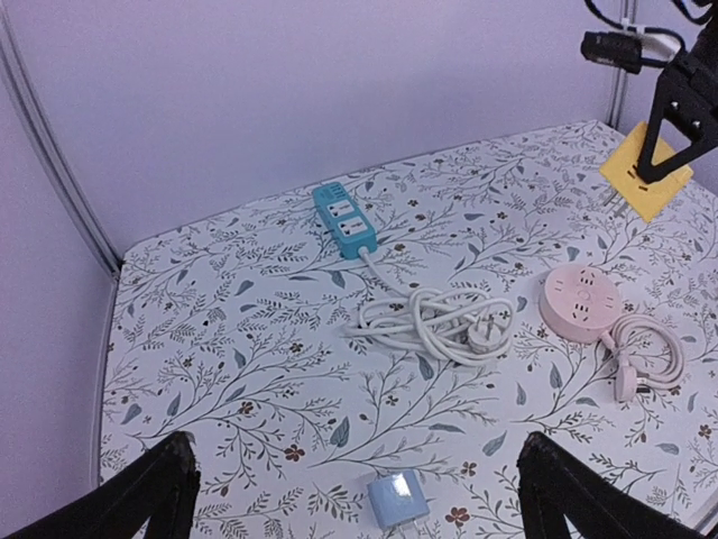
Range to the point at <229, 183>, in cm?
62.7 centimetres
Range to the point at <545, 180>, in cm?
61.1 centimetres
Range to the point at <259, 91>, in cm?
54.4 centimetres
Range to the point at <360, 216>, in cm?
54.3 centimetres
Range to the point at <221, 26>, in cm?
45.8 centimetres
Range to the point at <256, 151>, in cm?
60.6 centimetres
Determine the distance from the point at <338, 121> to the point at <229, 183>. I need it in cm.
21.4 centimetres
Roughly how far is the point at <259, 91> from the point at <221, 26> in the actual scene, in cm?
12.2 centimetres
